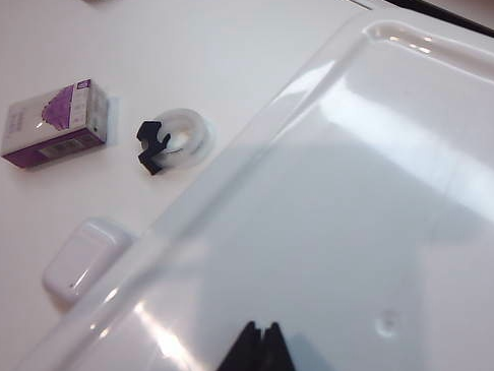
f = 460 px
[request] Determine the axial distance between the fingertips and the purple-and-white box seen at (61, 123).
[reply] About 262 mm.
[request] Could you work out how far sideways the hand needs to shift to line up with the purple-and-white box?
[reply] That's 191 mm left.
